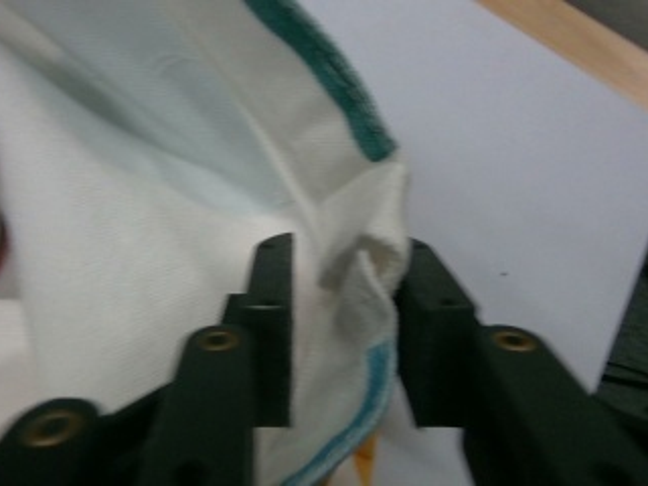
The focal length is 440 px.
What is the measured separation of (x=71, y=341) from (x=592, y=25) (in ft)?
1.28

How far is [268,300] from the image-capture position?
0.08 metres

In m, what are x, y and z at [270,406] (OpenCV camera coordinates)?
(-0.010, 0.029, 0.077)

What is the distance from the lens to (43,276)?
12.9cm

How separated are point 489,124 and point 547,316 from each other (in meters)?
0.10

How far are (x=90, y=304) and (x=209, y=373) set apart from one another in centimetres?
9.0

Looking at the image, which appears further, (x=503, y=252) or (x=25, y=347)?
(x=503, y=252)

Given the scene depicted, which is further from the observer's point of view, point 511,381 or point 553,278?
point 553,278

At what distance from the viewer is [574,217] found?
223 mm

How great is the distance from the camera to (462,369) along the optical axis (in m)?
0.08

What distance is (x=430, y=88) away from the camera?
23.8cm

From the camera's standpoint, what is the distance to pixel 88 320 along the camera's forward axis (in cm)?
13.1

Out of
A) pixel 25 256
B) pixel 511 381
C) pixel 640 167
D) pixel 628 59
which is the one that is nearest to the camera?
pixel 511 381

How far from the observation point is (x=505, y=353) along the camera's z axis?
0.07 metres

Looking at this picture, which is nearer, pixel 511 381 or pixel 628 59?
pixel 511 381

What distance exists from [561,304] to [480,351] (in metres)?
0.15

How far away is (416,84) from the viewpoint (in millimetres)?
237

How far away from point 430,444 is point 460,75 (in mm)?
191

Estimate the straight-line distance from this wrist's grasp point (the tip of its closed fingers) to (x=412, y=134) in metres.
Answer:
0.13

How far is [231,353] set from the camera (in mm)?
67

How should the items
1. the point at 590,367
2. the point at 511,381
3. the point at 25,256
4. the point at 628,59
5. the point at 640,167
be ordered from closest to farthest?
the point at 511,381, the point at 25,256, the point at 590,367, the point at 640,167, the point at 628,59

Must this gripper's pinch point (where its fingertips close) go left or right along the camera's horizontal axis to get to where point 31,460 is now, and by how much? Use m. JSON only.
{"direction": "left", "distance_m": 0.037}

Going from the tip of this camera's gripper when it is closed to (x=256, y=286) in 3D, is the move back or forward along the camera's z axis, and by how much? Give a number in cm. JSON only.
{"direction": "back", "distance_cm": 3.0}

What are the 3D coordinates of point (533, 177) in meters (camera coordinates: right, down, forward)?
(0.106, -0.033, 0.228)

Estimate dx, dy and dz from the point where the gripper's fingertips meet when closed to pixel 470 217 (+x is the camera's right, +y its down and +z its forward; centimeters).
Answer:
(6.5, -1.8, 9.6)

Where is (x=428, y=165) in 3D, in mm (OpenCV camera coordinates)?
(50, -38, 216)
